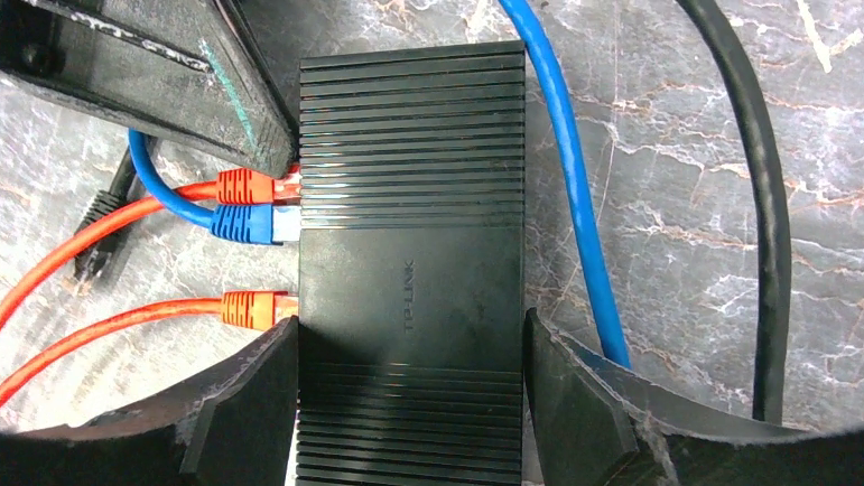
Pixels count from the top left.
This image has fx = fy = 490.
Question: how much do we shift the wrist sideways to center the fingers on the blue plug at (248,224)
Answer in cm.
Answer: 5.3 cm left

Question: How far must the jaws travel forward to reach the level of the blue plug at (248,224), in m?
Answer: about 0.027 m

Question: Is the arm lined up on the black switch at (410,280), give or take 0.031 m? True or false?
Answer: true

